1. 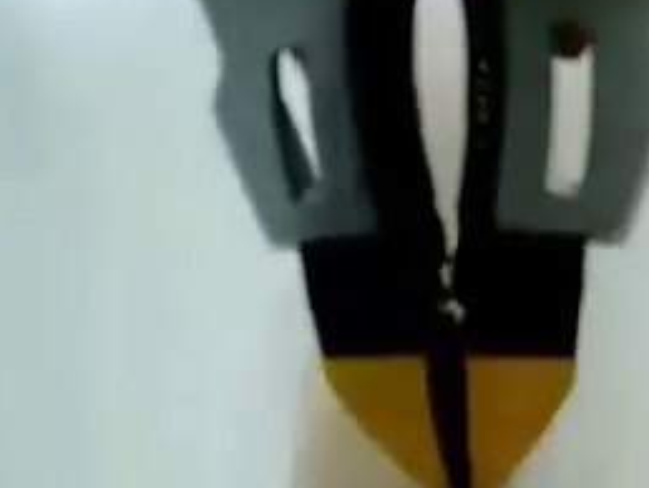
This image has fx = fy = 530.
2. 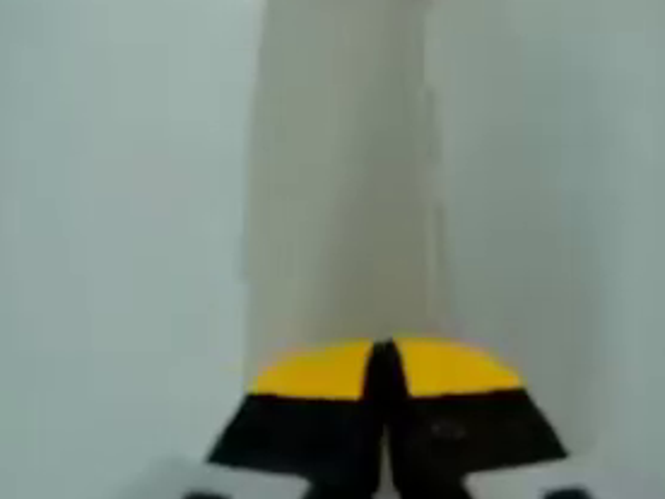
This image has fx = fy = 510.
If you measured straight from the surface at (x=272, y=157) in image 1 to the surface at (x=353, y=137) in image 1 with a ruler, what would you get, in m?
0.016 meters.
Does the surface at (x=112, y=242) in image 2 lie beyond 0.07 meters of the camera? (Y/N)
Y.
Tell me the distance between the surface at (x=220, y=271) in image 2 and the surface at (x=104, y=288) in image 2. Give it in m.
0.047 meters.
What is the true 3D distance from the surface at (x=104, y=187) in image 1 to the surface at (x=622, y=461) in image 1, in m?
0.218 meters.
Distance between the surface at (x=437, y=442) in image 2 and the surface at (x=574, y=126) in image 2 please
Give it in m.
0.142 meters.
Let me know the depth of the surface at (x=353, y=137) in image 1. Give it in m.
0.086 meters.
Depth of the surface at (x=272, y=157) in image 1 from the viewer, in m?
0.093 meters.
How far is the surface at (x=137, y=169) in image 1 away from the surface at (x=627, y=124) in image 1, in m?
0.184 meters.
